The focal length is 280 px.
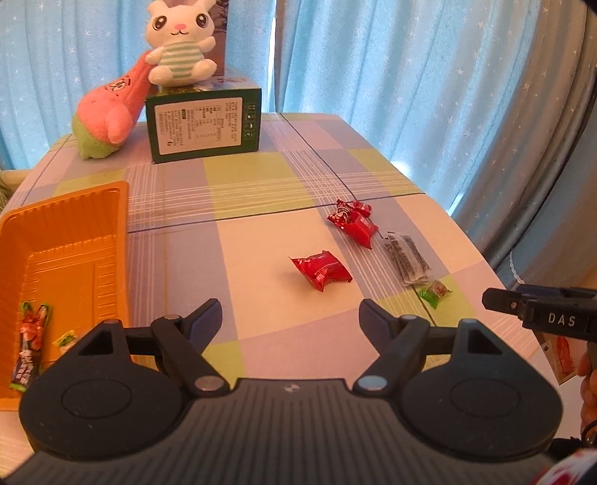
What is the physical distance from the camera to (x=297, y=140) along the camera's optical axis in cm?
57.9

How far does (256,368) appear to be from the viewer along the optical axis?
0.778ft

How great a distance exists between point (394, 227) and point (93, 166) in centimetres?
56.0

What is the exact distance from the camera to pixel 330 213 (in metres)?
0.41

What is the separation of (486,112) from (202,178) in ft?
2.98

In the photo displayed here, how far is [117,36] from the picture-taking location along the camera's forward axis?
1.767 feet

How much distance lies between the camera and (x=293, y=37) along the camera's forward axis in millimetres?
599

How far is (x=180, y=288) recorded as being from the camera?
288mm

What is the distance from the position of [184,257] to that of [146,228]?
7.9 centimetres

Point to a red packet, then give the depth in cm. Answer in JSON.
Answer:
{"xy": [321, 270], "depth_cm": 29.2}

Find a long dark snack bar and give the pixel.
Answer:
(32, 346)

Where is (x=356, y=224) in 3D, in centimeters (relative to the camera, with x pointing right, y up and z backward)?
(8.3, 1.5, -35.6)

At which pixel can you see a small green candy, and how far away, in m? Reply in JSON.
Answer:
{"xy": [435, 292], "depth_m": 0.308}

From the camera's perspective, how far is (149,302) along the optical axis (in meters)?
0.27

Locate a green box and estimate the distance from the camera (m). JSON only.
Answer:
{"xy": [203, 124], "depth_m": 0.445}

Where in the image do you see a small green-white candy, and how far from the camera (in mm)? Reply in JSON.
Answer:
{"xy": [65, 340], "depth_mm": 200}

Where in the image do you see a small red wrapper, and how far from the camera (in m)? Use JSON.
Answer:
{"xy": [352, 207], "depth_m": 0.414}

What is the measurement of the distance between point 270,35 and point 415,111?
1.694ft

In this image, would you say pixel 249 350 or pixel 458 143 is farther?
pixel 458 143

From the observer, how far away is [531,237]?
2.941ft

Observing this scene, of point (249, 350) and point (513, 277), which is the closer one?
point (249, 350)

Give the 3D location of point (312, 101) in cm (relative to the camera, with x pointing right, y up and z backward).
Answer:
(6.3, 41.1, -78.1)
